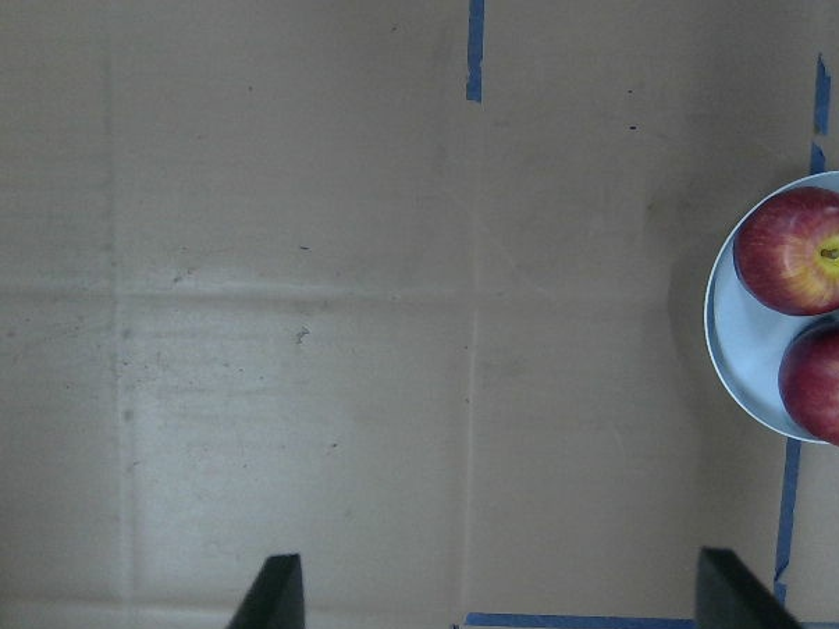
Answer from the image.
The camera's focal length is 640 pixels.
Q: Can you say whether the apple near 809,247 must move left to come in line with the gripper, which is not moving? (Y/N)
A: Y
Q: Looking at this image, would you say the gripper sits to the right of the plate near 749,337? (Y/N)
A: N
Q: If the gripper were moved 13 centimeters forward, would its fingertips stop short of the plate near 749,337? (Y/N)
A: Y
